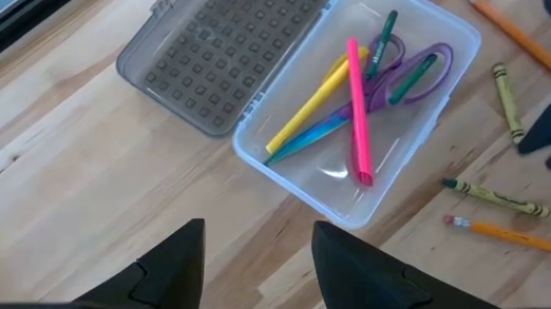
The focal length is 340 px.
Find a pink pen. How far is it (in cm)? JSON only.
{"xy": [361, 154], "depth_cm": 30.4}
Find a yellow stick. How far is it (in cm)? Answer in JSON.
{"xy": [338, 76], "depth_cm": 32.1}
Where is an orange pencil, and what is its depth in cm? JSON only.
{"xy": [539, 54], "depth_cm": 32.6}
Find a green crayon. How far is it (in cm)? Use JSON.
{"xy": [534, 209], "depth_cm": 29.7}
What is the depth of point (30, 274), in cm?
31.6
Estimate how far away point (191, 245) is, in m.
0.086
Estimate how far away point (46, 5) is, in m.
0.368
